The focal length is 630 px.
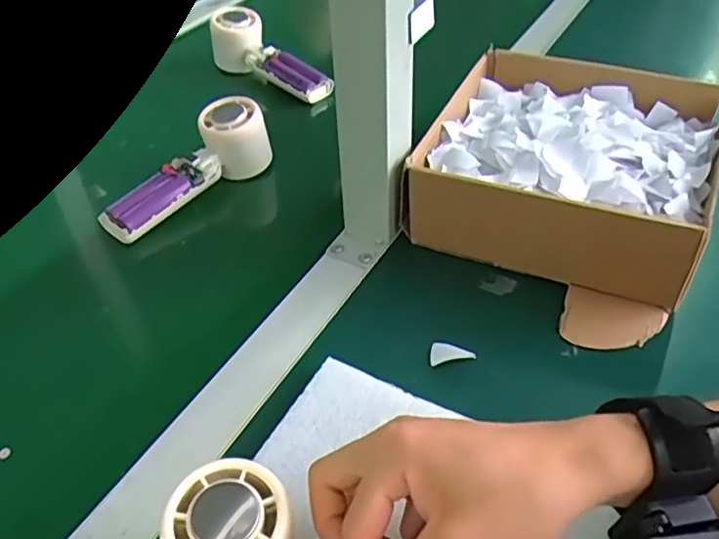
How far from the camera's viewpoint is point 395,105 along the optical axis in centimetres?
41.9

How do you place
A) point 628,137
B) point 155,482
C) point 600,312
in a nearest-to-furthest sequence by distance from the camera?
point 155,482 < point 600,312 < point 628,137

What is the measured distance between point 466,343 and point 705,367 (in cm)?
15.5

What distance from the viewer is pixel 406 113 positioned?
442 mm

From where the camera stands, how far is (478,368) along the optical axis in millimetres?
404

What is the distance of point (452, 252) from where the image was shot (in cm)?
48.0

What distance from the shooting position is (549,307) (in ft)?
1.447

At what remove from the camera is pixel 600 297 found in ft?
1.446

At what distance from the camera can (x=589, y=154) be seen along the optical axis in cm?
44.8

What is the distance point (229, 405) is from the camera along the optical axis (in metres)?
0.400

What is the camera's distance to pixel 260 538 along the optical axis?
0.271m

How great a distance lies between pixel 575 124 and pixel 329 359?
0.269m

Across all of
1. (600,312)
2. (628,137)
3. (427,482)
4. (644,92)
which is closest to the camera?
(427,482)

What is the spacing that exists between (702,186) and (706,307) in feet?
0.281

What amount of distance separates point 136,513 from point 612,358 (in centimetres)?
30.3

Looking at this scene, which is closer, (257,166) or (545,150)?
(545,150)

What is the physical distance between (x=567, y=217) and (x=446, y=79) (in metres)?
0.859

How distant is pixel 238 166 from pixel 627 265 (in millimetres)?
336

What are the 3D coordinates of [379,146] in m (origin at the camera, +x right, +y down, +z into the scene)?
(0.014, -0.086, 0.440)

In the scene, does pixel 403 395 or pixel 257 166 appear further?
pixel 257 166

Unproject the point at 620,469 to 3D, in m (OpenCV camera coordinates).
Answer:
(0.107, 0.082, 0.258)

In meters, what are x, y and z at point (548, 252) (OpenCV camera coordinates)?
(0.132, -0.012, 0.439)

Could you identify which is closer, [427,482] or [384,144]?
[427,482]
